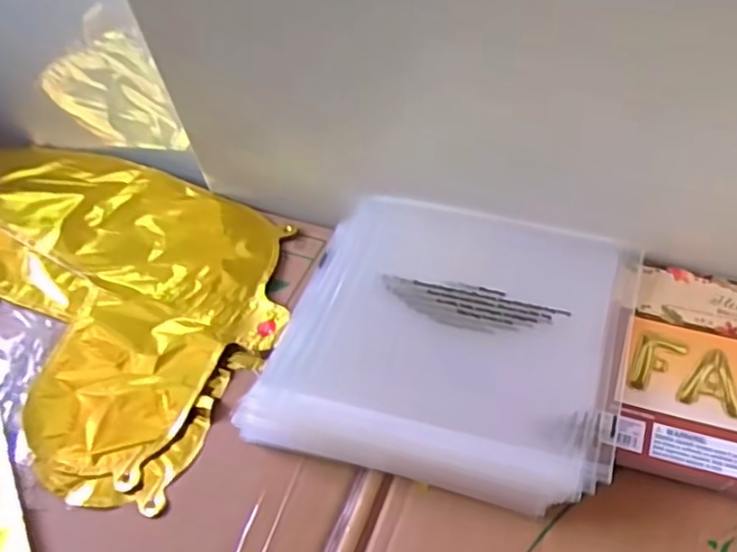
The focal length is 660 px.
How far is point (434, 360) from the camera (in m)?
0.449
